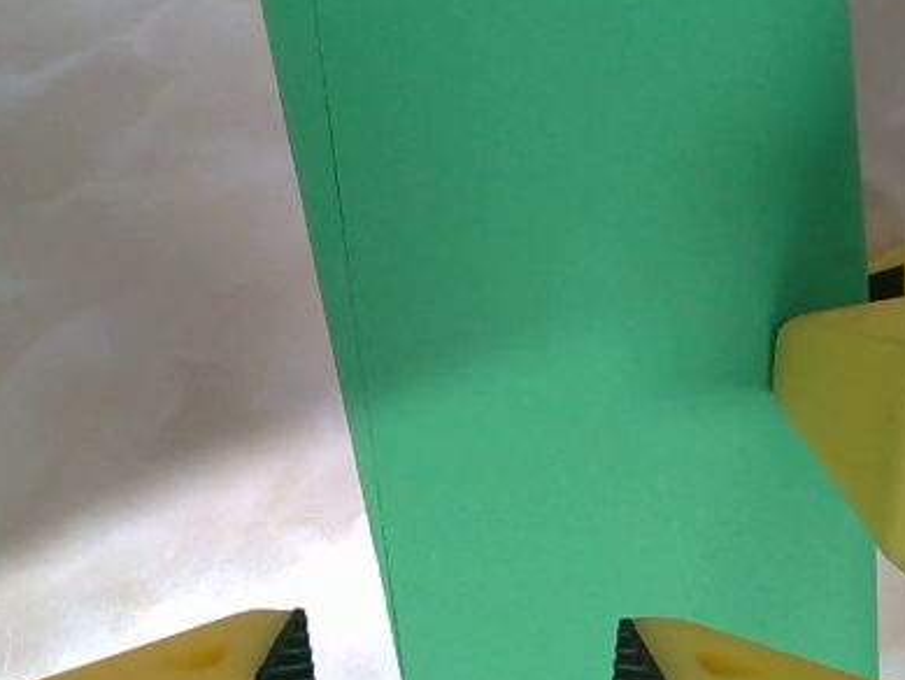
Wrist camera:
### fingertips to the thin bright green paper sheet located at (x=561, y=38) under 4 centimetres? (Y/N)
N

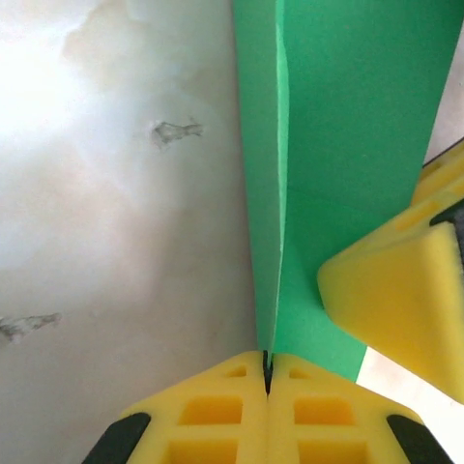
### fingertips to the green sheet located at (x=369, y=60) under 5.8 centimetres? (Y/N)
N

